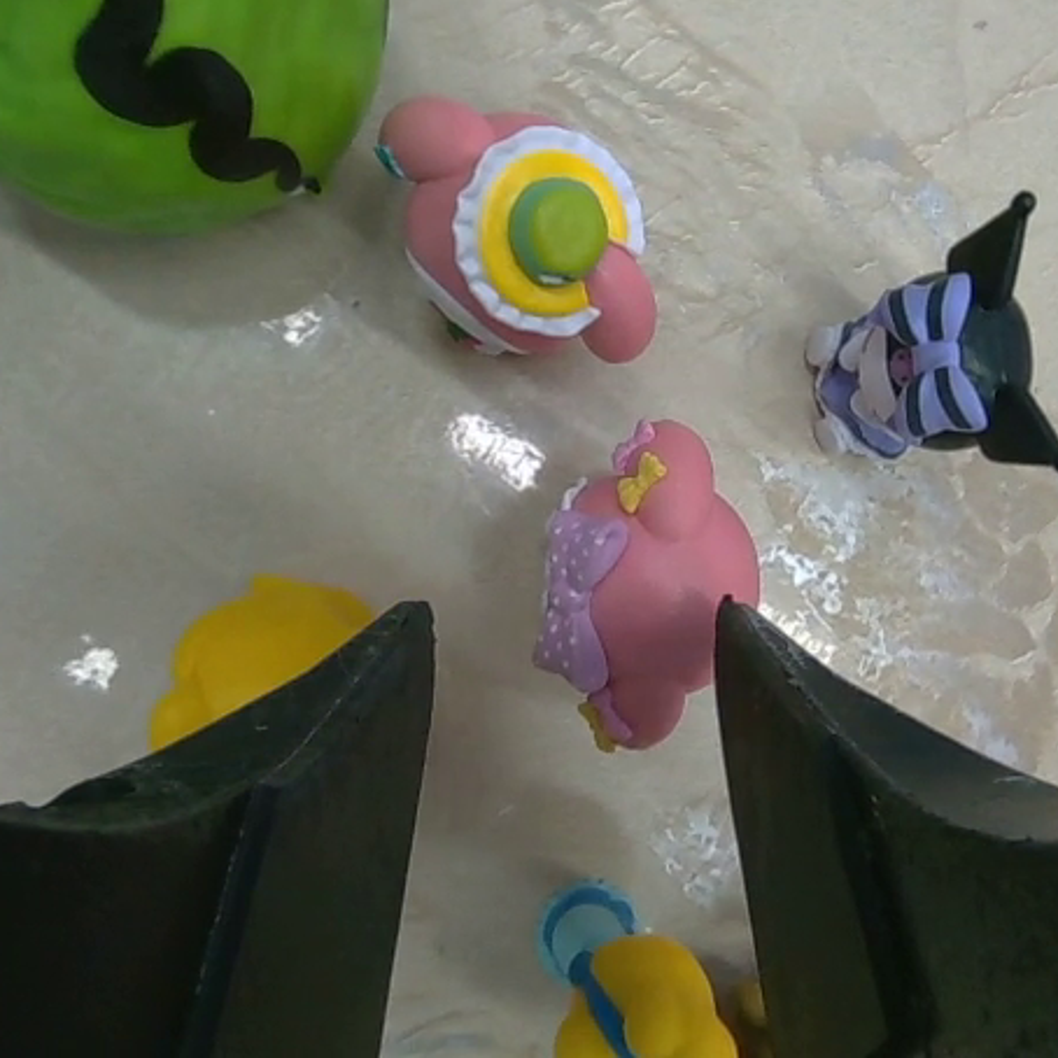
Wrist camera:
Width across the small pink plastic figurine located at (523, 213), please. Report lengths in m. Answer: 0.04 m.
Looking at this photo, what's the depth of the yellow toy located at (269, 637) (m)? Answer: 0.15 m.
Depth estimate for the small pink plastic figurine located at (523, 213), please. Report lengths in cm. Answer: 14 cm.
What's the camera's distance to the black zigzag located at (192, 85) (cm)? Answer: 13 cm.
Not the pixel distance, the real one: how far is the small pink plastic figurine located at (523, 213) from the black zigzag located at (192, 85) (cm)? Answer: 5 cm.
